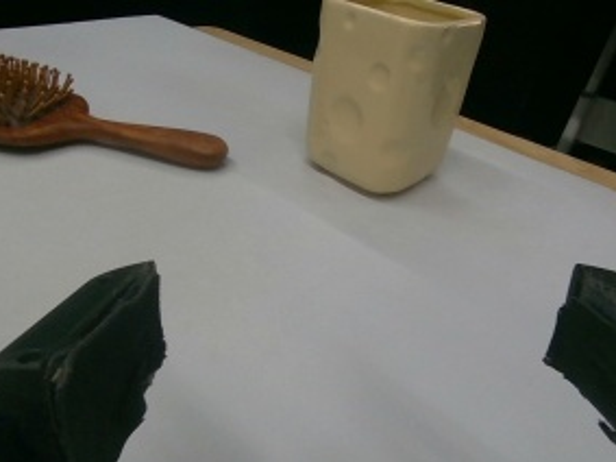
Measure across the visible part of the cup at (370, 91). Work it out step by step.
True span: about 9.8 cm
Edge pixels: (311, 83), (460, 105)
Apparent span = sqrt((460 - 311)^2 + (105 - 83)^2) = 151 px
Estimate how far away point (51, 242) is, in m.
0.243
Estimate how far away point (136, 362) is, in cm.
8.0
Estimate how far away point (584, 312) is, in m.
0.081
